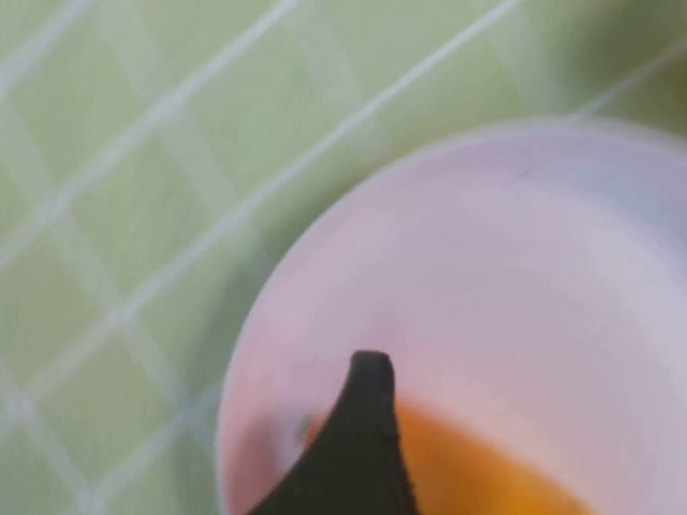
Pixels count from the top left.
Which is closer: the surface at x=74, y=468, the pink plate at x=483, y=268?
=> the pink plate at x=483, y=268
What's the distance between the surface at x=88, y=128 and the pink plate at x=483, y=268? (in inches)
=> 5.7 in
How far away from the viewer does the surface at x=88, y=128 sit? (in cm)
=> 23.1 cm
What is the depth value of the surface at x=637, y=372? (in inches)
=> 8.3 in
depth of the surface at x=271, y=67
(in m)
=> 0.219 m
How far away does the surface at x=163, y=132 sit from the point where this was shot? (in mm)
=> 227 mm
